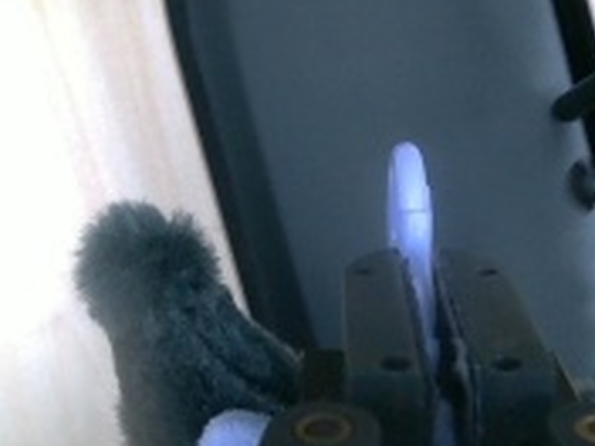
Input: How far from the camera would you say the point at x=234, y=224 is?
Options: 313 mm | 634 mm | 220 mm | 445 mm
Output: 313 mm
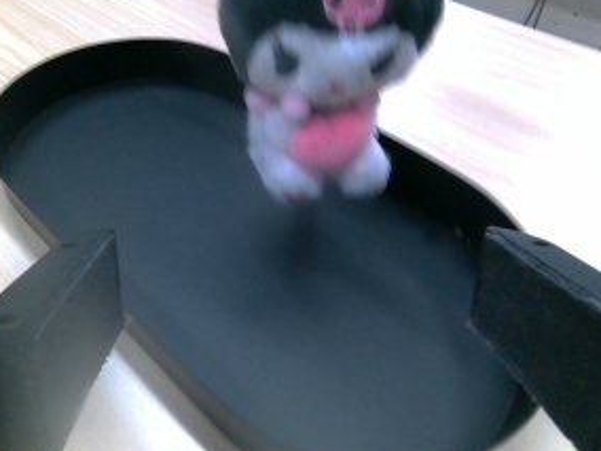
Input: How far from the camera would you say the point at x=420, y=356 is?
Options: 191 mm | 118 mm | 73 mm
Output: 191 mm
